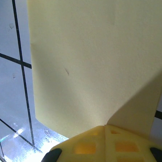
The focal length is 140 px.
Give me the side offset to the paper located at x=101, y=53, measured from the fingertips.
0.002 m to the left

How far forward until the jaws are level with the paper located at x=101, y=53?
0.008 m

